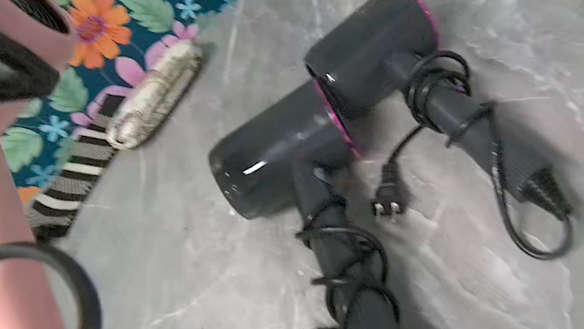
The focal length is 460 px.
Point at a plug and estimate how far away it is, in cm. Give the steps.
Pixel: (391, 202)
Edges: (389, 161), (389, 215)
Apparent size = 215 - 161 = 54 px
Real size ≈ 4.7 cm
Depth = focal length × real size / apparent size = 460 × 4.7 / 54 = 40.0 cm
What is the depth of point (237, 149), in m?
0.381
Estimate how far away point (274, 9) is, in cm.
63.9
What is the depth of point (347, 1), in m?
0.581
